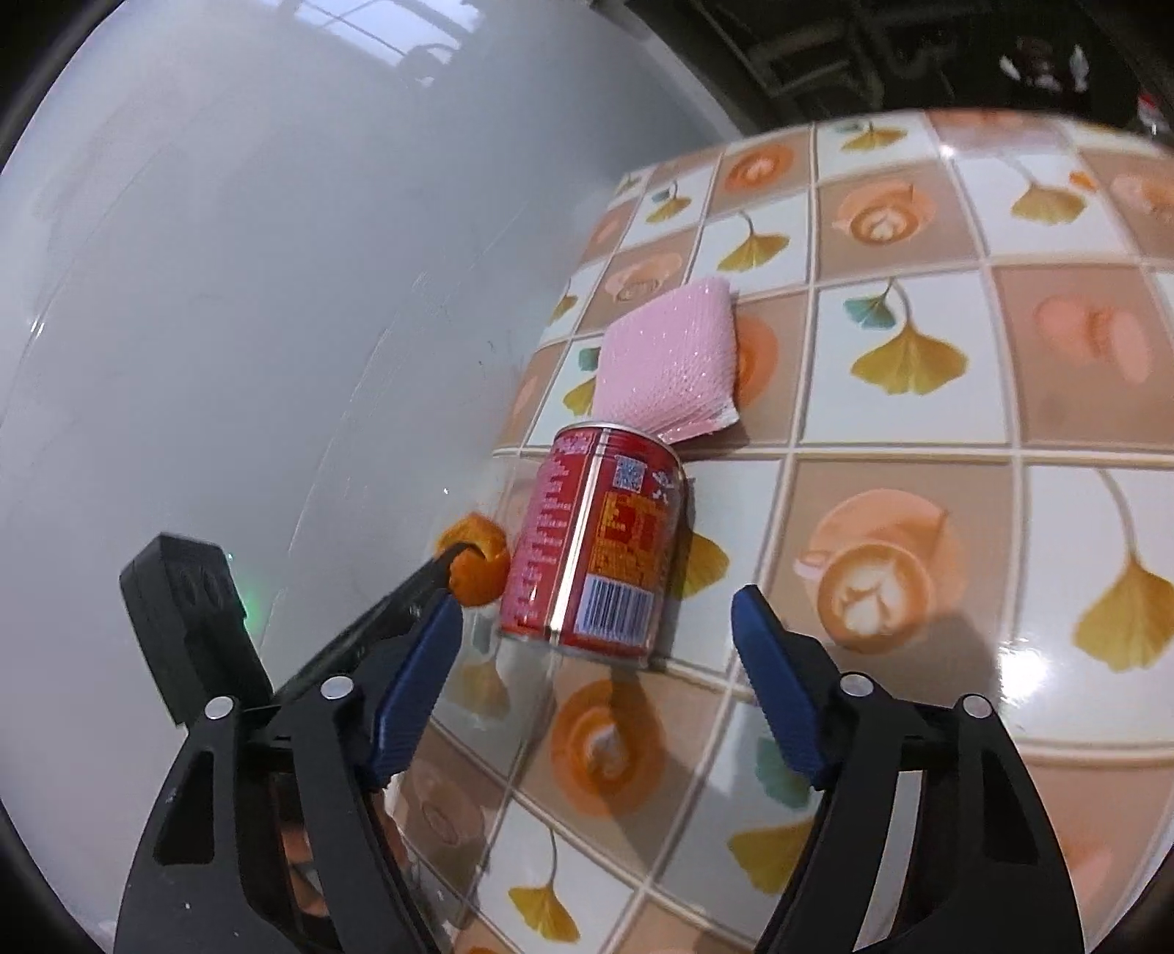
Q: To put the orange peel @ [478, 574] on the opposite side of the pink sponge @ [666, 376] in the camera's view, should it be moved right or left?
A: right
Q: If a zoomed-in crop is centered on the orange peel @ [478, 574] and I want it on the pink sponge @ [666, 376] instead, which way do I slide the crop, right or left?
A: right
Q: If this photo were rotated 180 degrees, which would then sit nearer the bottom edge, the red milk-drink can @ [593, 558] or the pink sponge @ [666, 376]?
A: the pink sponge
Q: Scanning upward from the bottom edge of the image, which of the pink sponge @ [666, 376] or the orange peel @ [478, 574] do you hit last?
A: the pink sponge
